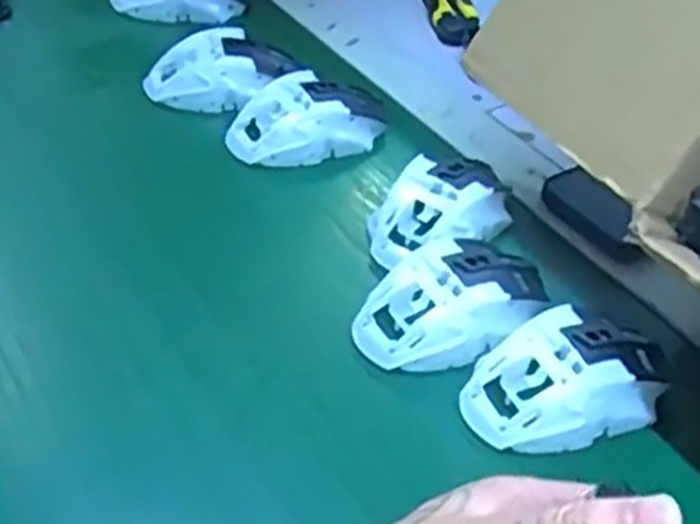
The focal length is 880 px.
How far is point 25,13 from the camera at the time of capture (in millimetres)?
712

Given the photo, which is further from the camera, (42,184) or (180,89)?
(42,184)

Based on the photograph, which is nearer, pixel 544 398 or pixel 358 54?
pixel 544 398

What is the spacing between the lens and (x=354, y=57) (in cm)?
70.5

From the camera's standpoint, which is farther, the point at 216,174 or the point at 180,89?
the point at 216,174

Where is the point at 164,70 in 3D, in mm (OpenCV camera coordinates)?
(-135, -140, 631)

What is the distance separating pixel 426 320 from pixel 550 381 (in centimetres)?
7.1

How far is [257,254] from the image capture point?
73.5cm

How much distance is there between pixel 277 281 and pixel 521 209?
241 millimetres

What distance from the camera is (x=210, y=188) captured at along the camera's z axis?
0.700m

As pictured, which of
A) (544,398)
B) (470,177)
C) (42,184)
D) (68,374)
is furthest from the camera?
(68,374)

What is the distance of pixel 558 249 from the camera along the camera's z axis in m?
0.557

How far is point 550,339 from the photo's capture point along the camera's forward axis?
17.78 inches

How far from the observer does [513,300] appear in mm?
478

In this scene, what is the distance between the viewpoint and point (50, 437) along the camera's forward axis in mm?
766

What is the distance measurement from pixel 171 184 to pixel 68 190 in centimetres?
8.1

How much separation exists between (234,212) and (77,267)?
0.147 m

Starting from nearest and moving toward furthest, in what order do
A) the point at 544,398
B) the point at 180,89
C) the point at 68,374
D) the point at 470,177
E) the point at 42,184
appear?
the point at 544,398 < the point at 470,177 < the point at 180,89 < the point at 42,184 < the point at 68,374

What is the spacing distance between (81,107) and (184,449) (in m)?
0.312

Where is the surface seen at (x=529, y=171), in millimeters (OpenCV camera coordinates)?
(125, -63, 613)

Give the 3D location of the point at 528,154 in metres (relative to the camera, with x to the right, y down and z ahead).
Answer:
(0.127, -0.077, 0.627)

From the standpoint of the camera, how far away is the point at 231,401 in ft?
2.509

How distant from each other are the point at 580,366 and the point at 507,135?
250 millimetres
